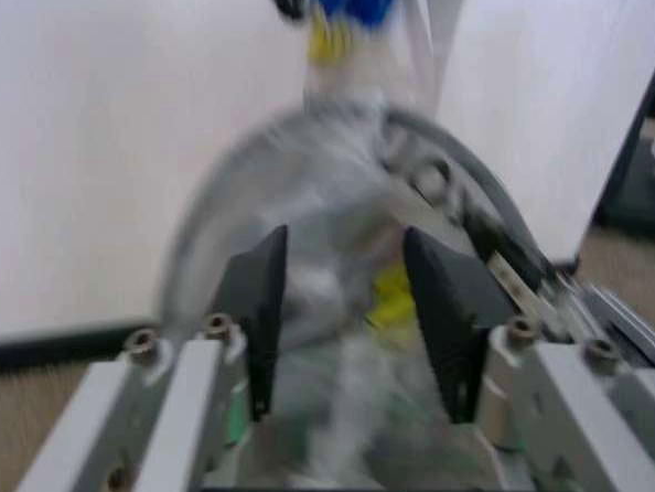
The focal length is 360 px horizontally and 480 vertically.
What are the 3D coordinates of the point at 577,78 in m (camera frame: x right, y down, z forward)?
(0.376, -0.188, 0.552)

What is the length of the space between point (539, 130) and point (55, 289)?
72.3 cm

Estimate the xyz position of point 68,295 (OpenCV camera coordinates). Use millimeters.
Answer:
(-347, 49, 467)

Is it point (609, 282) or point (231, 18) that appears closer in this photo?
point (231, 18)

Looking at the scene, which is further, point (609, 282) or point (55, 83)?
point (609, 282)

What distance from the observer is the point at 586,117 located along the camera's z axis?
0.588 m

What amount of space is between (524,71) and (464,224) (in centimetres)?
39.4

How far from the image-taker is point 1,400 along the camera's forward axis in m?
0.480

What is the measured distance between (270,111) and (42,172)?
0.268 m

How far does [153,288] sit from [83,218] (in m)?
0.112

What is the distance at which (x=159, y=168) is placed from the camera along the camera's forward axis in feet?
1.427

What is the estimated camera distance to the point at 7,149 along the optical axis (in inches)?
15.04

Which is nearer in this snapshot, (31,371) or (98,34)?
(98,34)

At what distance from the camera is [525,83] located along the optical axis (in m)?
0.531

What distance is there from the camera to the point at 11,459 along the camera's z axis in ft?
1.421

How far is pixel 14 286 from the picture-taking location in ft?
1.450

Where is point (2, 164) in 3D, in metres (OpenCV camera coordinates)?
(-0.361, -0.068, 0.386)

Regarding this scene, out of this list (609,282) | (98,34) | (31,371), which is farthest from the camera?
(609,282)

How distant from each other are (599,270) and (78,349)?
1.008m

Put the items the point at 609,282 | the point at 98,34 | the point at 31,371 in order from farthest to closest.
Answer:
the point at 609,282 → the point at 31,371 → the point at 98,34

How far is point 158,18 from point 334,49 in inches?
7.48

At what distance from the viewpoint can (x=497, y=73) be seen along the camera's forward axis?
512 millimetres

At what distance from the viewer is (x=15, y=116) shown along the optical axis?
372 millimetres
